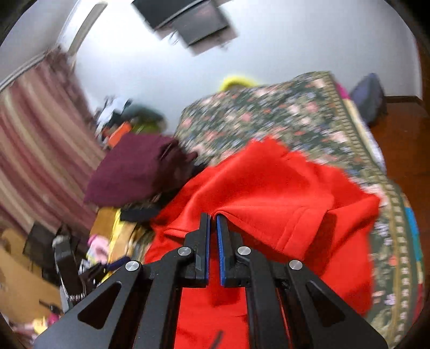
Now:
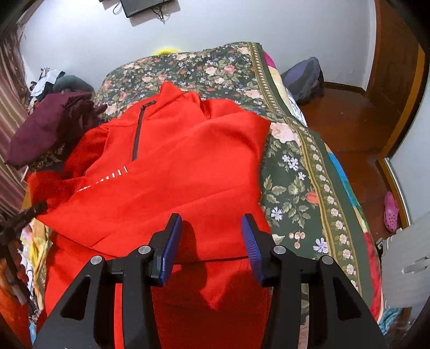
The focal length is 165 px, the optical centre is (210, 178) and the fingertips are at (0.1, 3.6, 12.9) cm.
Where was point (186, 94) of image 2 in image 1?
[293, 153]
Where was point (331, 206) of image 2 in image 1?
[403, 265]
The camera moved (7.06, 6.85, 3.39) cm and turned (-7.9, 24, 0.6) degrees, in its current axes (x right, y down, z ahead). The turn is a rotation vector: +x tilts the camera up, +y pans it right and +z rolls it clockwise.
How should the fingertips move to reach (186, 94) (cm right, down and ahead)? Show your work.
Match in image 1: (293, 153)
Lens distortion: too large to triangulate
Depth ≈ 26.2 cm
Right of the camera ≈ -4.1 cm
Down from the camera ≈ -14.7 cm
Offset = (right, down, depth) − fingertips = (-4.1, -14.7, 26.2) − (0.1, 3.6, 12.9) = (-4.2, -18.3, 13.3) cm
Between the fingers? no
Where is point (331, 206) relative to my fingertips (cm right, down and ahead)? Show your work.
Match in image 1: (403, 265)
Lens distortion: too large to triangulate
Depth ≈ 15.8 cm
Right of the camera ≈ 14.6 cm
Down from the camera ≈ 3.4 cm
Offset = (right, down, depth) − fingertips = (14.6, 3.4, 15.8) − (0.1, 3.6, 12.9) = (14.5, -0.2, 2.9) cm
Between the fingers? no
